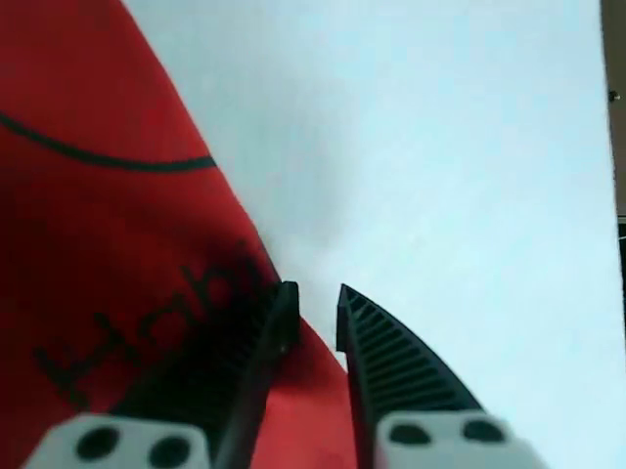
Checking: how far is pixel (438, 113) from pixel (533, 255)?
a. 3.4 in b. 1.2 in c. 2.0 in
a. 3.4 in
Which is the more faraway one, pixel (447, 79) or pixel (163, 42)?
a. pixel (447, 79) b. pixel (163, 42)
a. pixel (447, 79)
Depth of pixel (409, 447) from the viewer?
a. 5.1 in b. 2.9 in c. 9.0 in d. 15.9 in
b. 2.9 in
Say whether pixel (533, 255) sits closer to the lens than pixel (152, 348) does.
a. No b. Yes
a. No
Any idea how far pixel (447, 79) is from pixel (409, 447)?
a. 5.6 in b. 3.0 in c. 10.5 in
a. 5.6 in
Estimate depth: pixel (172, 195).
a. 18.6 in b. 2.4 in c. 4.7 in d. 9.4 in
c. 4.7 in
